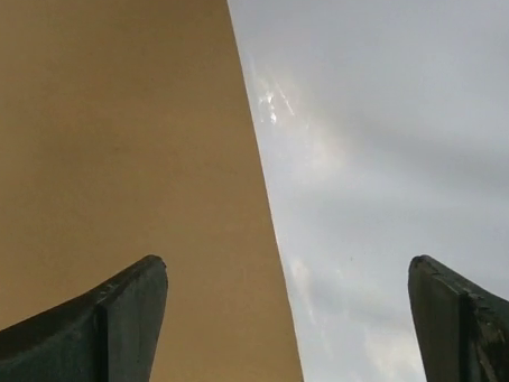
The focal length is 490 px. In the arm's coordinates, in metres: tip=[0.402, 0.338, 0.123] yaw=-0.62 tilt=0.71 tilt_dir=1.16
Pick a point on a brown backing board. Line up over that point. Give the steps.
Brown backing board: pixel (57, 161)
Going straight down, the gripper lands at: (325, 204)
Error right in the picture ≈ -0.146 m
Error up in the picture ≈ 0.021 m
Picture right, in the arm's axes = (cos(yaw), sin(yaw)) = (cos(-0.62), sin(-0.62)) = (0.814, -0.581)
Picture up, in the arm's axes = (-sin(yaw), cos(yaw)) = (0.581, 0.814)
Move = error right * picture right + error up * picture up = -0.146 * (0.814, -0.581) + 0.021 * (0.581, 0.814) = (-0.107, 0.102) m
Goal = tip + move = (0.402, 0.338) + (-0.107, 0.102) = (0.295, 0.440) m
Length of the move = sqrt((-0.107)^2 + 0.102^2) = 0.148 m
Already lined up (within 0.02 m)? 0.148 >= 0.02, so no
